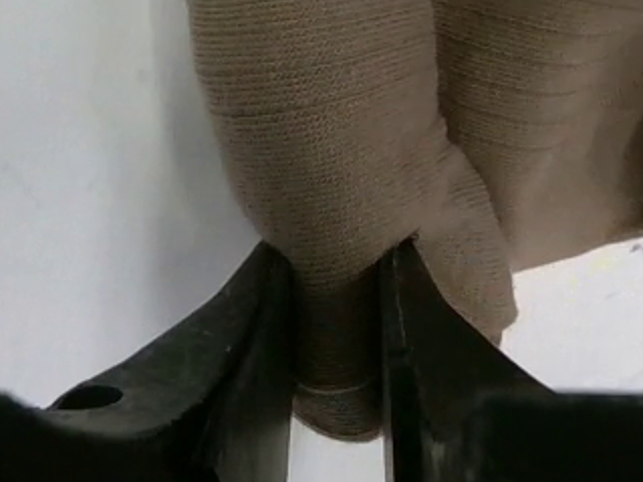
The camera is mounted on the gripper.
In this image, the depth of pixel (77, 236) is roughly 17 cm.
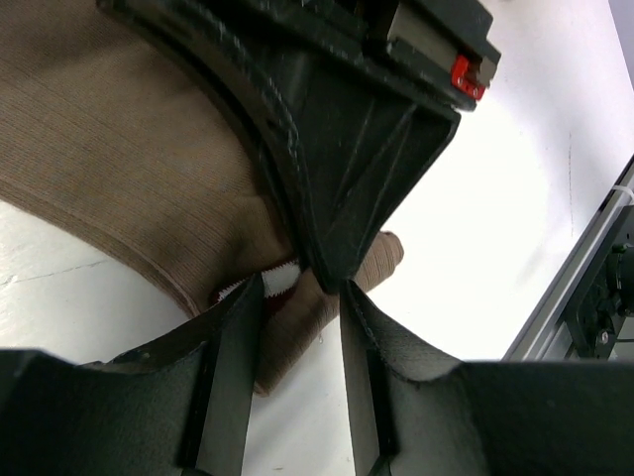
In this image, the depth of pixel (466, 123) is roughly 27 cm.
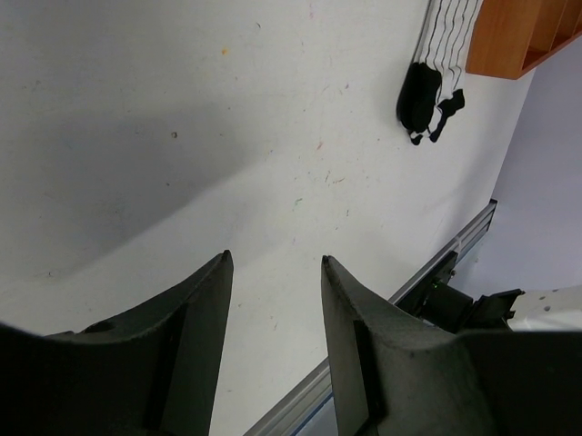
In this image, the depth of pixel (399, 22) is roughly 24 cm.
